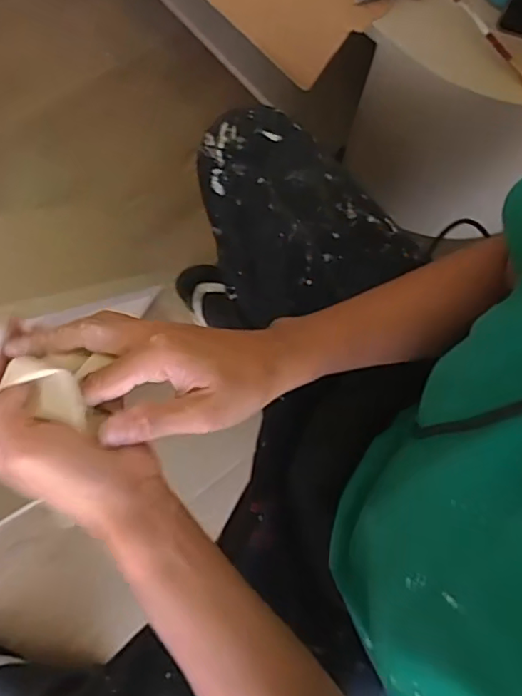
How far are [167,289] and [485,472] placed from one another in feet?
2.58

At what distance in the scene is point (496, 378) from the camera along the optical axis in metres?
0.32

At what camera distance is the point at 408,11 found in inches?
23.23

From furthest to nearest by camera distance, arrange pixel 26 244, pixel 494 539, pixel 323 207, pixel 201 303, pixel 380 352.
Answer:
1. pixel 201 303
2. pixel 26 244
3. pixel 323 207
4. pixel 380 352
5. pixel 494 539

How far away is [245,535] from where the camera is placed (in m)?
0.54

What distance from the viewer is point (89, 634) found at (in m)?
0.88

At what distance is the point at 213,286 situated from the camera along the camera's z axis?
945mm

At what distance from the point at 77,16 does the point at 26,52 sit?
146mm

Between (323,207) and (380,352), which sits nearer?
(380,352)

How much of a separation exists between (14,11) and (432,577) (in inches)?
52.75

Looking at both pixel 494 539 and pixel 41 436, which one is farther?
pixel 41 436

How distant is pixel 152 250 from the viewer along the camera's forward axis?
41.45 inches

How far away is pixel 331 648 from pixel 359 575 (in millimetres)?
101

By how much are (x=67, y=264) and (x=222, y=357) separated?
433 millimetres

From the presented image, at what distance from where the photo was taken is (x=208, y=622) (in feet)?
1.18

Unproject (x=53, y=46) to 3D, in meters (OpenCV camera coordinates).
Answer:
(-0.477, -0.697, 1.171)

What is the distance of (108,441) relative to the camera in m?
0.36

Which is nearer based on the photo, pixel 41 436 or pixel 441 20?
pixel 41 436

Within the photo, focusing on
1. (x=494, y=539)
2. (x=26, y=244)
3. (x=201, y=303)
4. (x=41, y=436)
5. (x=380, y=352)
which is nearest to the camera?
(x=494, y=539)

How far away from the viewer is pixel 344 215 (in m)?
0.55

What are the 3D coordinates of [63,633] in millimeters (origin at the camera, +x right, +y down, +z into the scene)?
(-293, 399, 878)

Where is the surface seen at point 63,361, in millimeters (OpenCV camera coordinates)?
(-133, 4, 372)

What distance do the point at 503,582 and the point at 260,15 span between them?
0.62 metres
